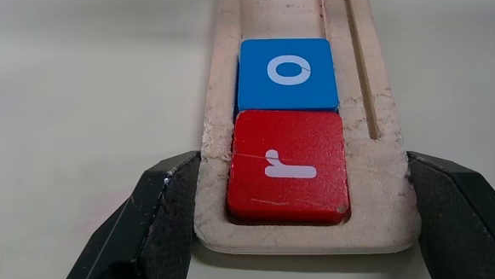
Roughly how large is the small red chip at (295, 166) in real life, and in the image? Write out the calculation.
Real span: about 3.0 cm
Edges: (232, 164), (345, 168)
Span in pixels = sqrt((345 - 232)^2 + (168 - 164)^2) = 113 px
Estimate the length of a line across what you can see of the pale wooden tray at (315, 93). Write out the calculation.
Real span: about 6.0 cm
Edges: (208, 93), (390, 93)
Span in pixels = 390 - 208 = 182 px
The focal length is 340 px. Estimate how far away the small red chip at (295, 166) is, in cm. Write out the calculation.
Depth = focal length * real span / span in pixels = 340 * 3.0 / 113 = 9.0 cm
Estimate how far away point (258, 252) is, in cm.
8.4
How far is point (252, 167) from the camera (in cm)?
8.9
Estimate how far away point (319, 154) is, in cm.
9.2
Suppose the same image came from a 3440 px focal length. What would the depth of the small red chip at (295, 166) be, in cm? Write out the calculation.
Depth = focal length * real span / span in pixels = 3440 * 3.0 / 113 = 91.3 cm
